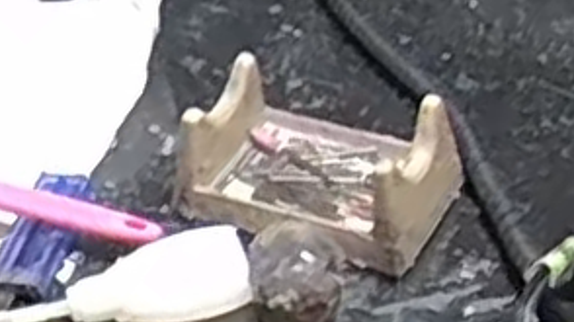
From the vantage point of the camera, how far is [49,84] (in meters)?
0.520

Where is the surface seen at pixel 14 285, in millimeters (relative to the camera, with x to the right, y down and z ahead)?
(-99, 45, 436)

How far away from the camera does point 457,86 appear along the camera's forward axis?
52.4 cm

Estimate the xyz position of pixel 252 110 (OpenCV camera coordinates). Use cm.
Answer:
(-1.4, -2.1, 48.7)

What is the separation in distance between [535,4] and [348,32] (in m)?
0.094

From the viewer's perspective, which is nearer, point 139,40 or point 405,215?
point 405,215

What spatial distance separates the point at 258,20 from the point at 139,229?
0.165m

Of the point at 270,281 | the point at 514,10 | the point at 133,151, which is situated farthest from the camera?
the point at 514,10

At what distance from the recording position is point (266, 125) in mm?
498

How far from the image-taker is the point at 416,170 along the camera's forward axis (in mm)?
441

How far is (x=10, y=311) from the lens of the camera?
422 mm

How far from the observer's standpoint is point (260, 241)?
1.381ft

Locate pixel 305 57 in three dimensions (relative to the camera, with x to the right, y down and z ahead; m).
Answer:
(0.009, -0.048, 0.554)

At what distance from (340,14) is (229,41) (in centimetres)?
5.4

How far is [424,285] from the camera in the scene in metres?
0.436

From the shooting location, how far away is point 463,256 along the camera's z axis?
445mm

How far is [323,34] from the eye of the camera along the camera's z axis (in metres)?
0.568

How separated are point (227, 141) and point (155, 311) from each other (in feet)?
0.270

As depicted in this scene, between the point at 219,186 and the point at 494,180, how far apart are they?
0.110m

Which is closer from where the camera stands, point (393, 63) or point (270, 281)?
point (270, 281)

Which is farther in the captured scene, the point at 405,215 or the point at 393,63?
the point at 393,63

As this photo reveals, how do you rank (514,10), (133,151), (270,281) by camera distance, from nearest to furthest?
(270,281)
(133,151)
(514,10)

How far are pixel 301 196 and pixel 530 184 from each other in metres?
0.090
